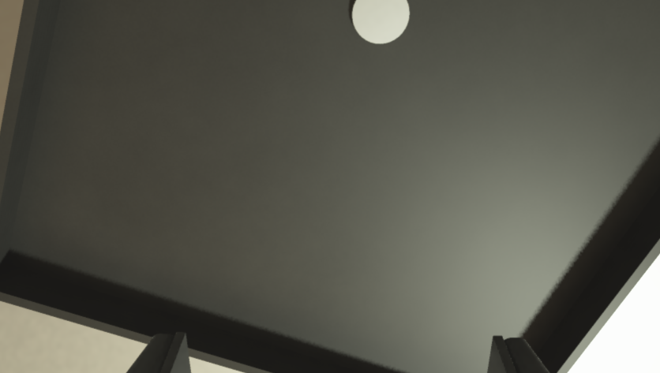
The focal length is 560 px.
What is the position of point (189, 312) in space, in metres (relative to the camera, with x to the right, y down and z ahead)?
(-0.063, 0.057, 0.249)

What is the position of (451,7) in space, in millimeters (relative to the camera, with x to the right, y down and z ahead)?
(43, -63, 196)

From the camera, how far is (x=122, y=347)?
10.26 inches

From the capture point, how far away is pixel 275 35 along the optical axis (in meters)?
0.20

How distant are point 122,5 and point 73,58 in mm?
27

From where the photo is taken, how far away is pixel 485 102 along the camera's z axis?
0.21 m

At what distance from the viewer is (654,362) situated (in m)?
0.27

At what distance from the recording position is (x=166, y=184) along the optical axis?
22.2cm

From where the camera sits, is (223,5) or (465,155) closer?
(223,5)

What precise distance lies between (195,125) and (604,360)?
22.2 centimetres

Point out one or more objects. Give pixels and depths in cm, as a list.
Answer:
- coin [380,18]: 19.5 cm
- tray [334,177]: 22.2 cm

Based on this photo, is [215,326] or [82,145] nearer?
[82,145]

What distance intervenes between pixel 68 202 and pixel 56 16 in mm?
73

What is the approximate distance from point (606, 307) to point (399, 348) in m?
0.09

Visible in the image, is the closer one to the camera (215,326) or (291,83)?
(291,83)

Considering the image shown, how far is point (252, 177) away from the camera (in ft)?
0.73

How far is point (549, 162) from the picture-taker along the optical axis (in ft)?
0.73

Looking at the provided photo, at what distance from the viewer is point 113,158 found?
0.22m
